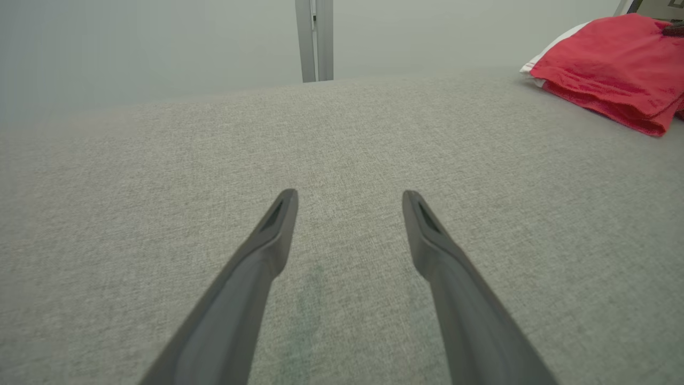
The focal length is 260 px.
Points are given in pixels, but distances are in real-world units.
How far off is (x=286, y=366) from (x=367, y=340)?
3.5 centimetres

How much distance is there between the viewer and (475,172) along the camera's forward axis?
0.191 metres

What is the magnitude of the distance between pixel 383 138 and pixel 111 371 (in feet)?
0.701

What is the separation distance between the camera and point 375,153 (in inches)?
8.11

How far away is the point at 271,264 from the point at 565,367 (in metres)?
0.133

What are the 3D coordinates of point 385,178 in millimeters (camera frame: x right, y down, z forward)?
(31, -4, 184)

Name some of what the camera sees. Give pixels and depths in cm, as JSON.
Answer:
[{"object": "grey post", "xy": [315, 40], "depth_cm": 59.6}, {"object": "garment", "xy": [609, 69], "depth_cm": 25.8}]

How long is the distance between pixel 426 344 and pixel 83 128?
34.6 cm

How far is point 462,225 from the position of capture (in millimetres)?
156

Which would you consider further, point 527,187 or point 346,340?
point 527,187

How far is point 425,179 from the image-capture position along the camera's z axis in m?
0.184

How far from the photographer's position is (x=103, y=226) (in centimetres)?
15.2

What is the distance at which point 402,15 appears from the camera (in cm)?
60.7

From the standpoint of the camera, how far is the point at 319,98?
0.955 feet

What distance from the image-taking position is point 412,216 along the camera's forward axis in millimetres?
95

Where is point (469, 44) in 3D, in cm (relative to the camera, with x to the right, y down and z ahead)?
(35.0, -38.3, 70.5)

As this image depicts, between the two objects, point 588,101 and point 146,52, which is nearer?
point 588,101
